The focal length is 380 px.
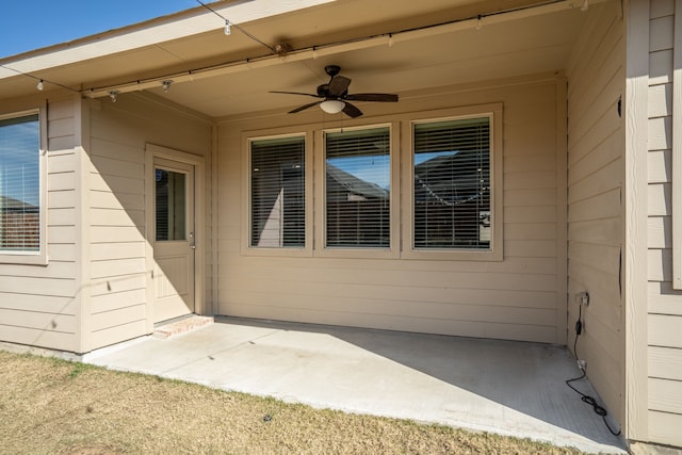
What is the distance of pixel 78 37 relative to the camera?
3.11 m

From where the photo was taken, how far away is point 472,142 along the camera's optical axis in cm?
407

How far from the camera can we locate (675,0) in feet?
6.52

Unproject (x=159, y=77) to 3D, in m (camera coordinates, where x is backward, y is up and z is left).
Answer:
(-3.37, 1.33, 1.61)

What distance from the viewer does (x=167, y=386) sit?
2936 millimetres

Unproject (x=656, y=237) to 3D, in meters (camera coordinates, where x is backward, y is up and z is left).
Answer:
(-2.01, -0.05, -1.67)

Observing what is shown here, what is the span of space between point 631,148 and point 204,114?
462 centimetres

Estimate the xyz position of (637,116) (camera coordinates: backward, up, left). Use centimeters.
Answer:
(-204, 60, -160)

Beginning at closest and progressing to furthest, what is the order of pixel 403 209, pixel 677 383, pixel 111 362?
pixel 677 383
pixel 111 362
pixel 403 209

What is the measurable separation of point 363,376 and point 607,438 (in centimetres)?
161

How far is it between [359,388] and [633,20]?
2.84 m

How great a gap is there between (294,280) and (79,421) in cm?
264

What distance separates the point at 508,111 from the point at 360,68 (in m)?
1.60

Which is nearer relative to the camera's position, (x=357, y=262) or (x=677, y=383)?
(x=677, y=383)

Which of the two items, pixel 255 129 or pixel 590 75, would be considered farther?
pixel 255 129

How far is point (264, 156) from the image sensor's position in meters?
5.05

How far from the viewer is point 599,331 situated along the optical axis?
8.53ft

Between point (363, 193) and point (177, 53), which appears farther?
point (363, 193)

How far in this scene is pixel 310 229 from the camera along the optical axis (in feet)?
15.4

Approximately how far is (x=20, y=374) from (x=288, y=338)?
92.0 inches

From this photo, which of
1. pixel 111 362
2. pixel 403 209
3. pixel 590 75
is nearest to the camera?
pixel 590 75

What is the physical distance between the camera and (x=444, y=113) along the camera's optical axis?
4098mm

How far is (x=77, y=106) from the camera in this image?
358cm
